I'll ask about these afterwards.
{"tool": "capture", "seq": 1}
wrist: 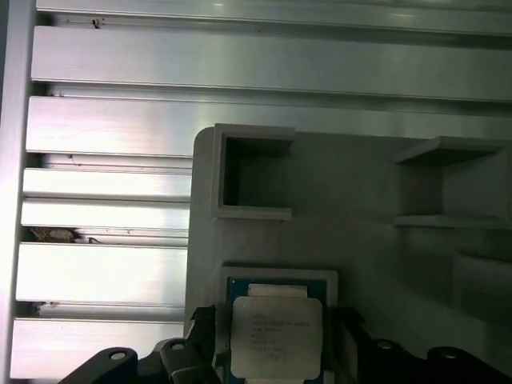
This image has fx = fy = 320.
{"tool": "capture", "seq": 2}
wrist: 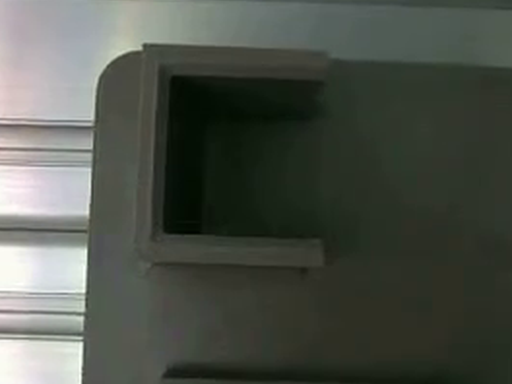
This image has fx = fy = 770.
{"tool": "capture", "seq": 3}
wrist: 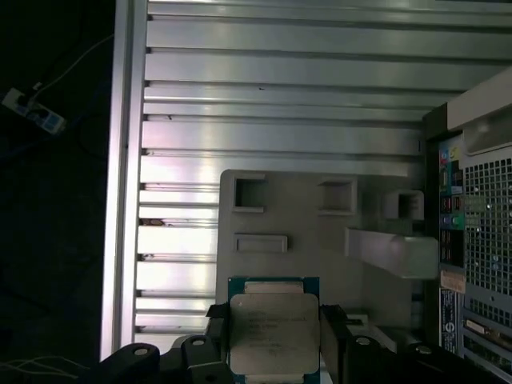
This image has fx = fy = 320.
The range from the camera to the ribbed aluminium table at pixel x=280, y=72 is 14.5 in.
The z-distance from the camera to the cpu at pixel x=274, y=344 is 5.7 in.
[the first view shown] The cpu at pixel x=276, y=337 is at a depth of 5.8 in.
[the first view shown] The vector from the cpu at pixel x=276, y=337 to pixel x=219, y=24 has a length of 6.7 in.
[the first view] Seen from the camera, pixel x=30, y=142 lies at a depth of 6.7 in.
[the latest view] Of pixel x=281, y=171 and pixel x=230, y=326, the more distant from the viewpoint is pixel x=281, y=171.
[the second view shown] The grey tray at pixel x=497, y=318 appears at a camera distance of 6.7 in.
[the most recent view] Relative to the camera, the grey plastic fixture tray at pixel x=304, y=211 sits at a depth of 13.9 in.
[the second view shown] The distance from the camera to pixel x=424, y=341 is 6.7 in.
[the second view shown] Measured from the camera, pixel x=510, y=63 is 7.2 in away.
